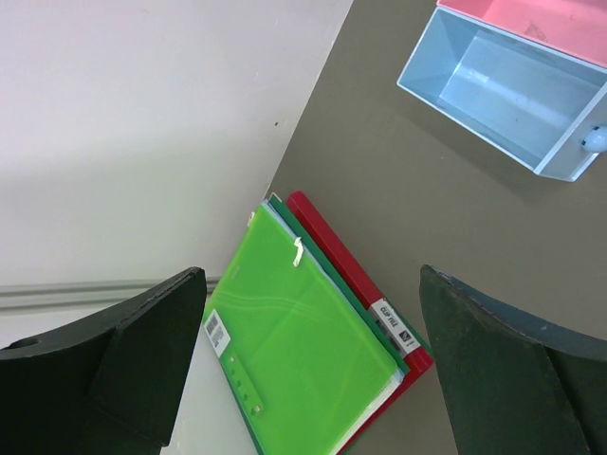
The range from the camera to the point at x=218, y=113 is 0.525 m.
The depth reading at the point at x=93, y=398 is 0.075 m.
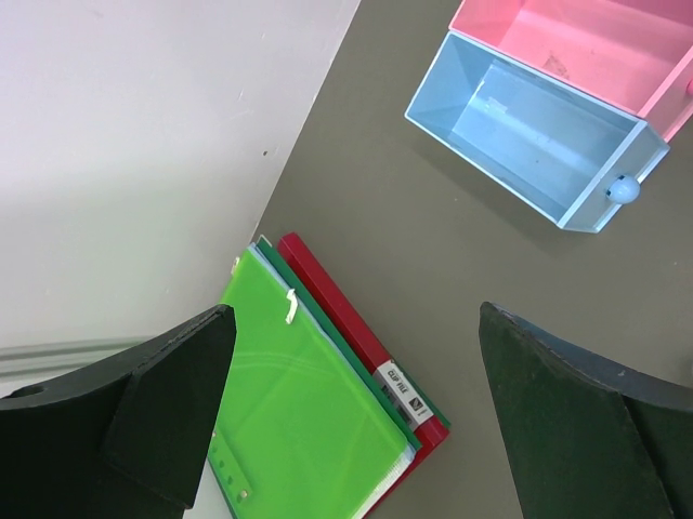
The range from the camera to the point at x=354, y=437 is 0.404 m.
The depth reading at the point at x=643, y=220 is 0.299 m.
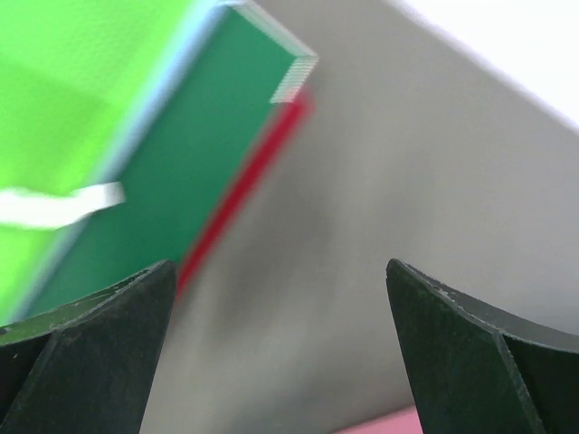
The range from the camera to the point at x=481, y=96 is 0.228 m.
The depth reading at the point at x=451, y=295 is 0.103 m.
